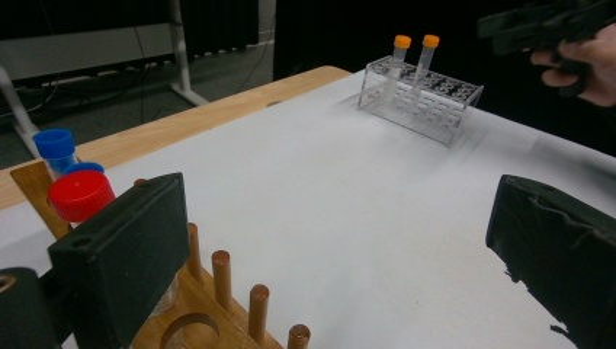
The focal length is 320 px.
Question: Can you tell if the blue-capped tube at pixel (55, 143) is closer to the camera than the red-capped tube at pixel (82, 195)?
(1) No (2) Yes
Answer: 1

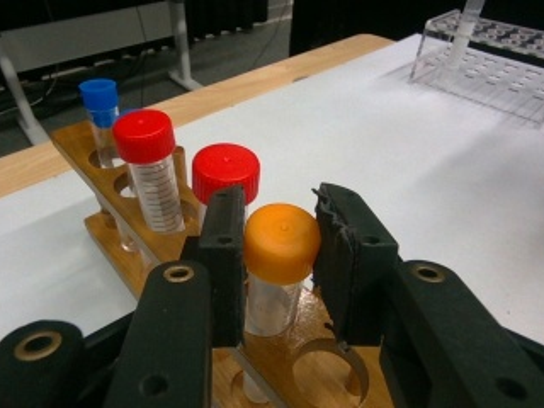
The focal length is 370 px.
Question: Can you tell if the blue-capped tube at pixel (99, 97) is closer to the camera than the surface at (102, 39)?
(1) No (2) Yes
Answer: 2

